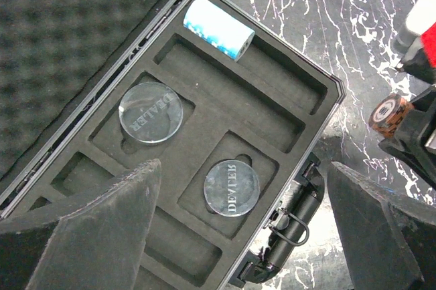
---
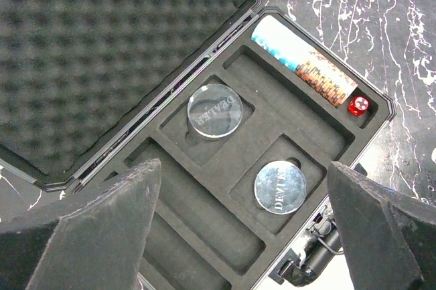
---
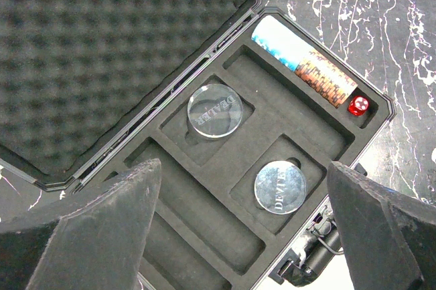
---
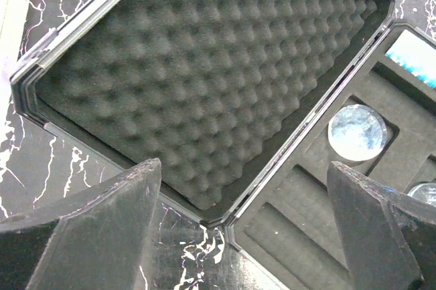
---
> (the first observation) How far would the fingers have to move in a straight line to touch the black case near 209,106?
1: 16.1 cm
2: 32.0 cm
1: 16.1 cm
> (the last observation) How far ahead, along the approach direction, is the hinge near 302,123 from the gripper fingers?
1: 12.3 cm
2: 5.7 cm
1: 12.3 cm
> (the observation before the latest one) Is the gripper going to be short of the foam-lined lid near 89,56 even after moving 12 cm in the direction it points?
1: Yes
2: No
1: Yes
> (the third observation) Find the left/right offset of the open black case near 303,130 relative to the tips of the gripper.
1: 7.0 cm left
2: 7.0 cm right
2: 7.0 cm right
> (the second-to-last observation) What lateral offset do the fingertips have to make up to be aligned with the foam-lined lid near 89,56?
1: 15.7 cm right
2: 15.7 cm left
2: 15.7 cm left
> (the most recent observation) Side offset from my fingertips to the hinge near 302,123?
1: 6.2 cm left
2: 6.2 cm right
2: 6.2 cm right
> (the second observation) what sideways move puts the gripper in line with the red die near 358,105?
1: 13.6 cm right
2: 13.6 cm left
1: 13.6 cm right
